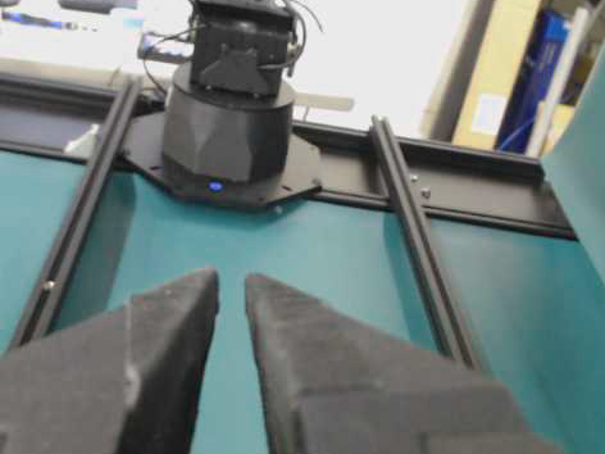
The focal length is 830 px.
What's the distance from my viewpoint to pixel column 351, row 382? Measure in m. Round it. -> I'd say 0.08 metres.
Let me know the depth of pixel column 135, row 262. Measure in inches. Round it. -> Looks like 27 inches.
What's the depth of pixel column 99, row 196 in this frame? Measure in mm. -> Roughly 672 millimetres.
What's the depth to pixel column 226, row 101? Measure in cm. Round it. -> That's 72 centimetres.
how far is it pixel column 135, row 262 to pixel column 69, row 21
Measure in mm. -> Estimated: 654 millimetres.
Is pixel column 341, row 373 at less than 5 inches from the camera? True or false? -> True
